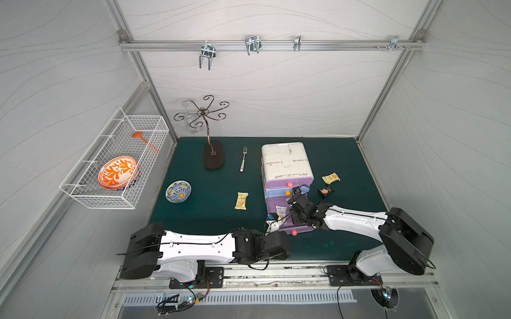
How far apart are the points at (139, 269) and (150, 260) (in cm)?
3.3
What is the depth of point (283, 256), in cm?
54.7
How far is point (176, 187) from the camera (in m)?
0.97
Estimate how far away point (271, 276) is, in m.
0.76
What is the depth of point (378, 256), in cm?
54.7
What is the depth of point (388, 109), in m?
1.02
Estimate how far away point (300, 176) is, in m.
0.79
